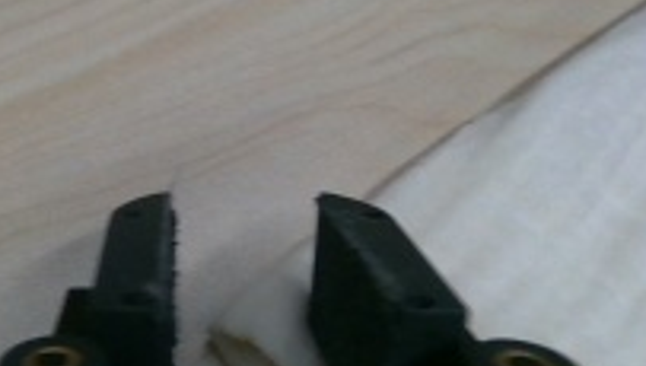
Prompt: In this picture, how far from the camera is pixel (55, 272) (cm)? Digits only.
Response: 10.9

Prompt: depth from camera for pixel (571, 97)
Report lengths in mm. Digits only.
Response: 157

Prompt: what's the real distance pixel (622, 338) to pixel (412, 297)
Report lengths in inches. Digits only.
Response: 2.6

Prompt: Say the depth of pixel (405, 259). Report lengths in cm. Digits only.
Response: 8.4

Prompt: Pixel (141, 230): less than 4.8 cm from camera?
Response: no

